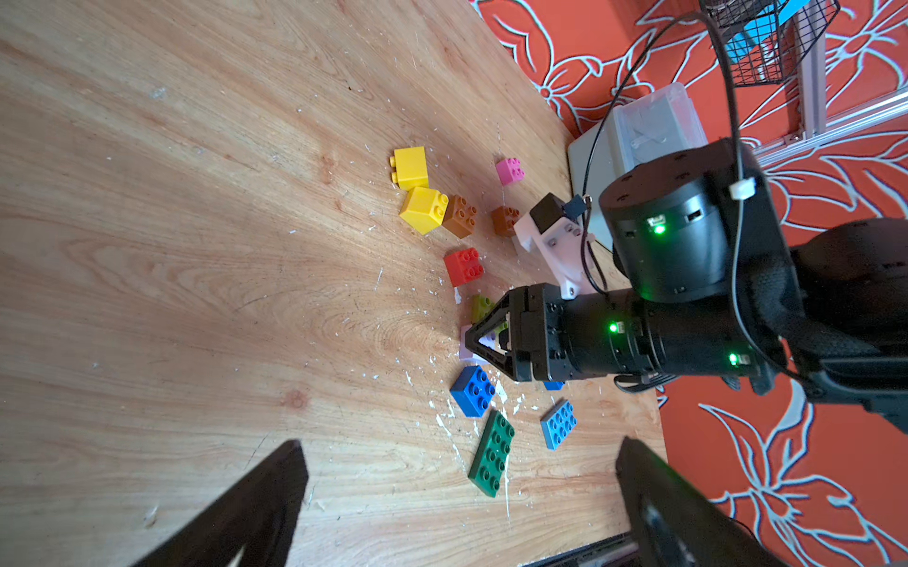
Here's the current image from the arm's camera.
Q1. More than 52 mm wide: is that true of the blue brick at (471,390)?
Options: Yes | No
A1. No

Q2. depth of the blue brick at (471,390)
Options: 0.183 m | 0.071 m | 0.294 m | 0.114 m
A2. 0.294 m

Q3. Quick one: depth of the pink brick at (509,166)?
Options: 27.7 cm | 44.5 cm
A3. 44.5 cm

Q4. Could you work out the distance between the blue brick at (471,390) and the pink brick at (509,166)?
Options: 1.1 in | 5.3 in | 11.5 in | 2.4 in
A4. 11.5 in

